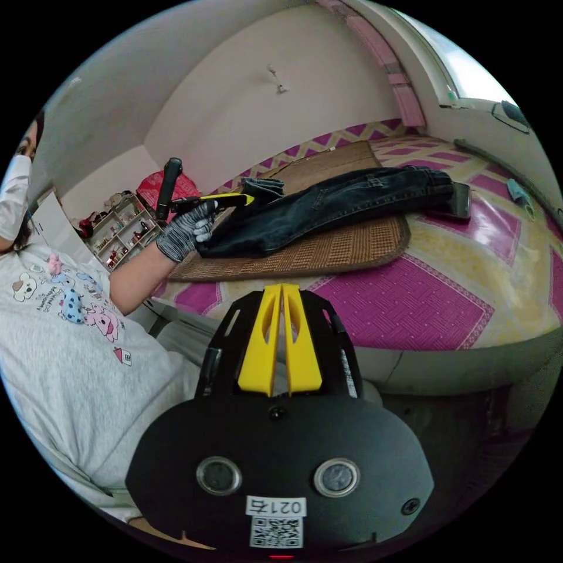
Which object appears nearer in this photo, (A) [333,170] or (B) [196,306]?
(B) [196,306]

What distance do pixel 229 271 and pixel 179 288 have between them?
0.290 meters

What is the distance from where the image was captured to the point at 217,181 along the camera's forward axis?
9.297ft

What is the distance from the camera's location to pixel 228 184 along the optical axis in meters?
2.812

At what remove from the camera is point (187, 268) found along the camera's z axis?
60.7 cm

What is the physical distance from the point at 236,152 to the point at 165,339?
299.6 cm

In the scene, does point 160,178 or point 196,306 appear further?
point 160,178

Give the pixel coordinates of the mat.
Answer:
[328,249]

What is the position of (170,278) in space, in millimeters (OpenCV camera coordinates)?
(-521, -34, 663)

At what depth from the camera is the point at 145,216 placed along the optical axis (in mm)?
2695

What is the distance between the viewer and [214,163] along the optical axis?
2518 mm

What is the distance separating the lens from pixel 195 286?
47.7 centimetres

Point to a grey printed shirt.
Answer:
[76, 352]

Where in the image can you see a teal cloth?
[519,196]

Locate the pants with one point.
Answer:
(340, 205)

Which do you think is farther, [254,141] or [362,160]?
[254,141]

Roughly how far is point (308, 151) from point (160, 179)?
3.179m

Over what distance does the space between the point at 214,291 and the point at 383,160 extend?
0.928m

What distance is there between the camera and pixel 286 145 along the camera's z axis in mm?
1921

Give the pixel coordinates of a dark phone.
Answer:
(460, 199)

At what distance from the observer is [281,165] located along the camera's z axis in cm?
217.2

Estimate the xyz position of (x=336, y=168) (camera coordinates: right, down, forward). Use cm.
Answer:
(28.5, -62.8, 73.1)
